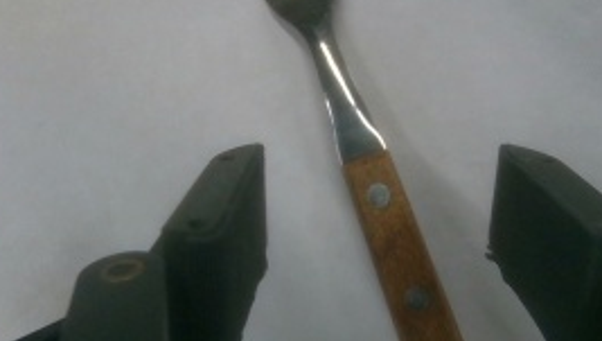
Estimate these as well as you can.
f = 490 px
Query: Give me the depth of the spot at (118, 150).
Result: I'd say 15.3 centimetres.
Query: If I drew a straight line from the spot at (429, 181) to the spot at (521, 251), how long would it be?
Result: About 5.0 centimetres apart.
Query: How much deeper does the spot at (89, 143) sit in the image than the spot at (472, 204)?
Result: The spot at (89, 143) sits 2.4 centimetres further back.
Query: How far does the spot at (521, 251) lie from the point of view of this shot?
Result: Its depth is about 8.5 centimetres.
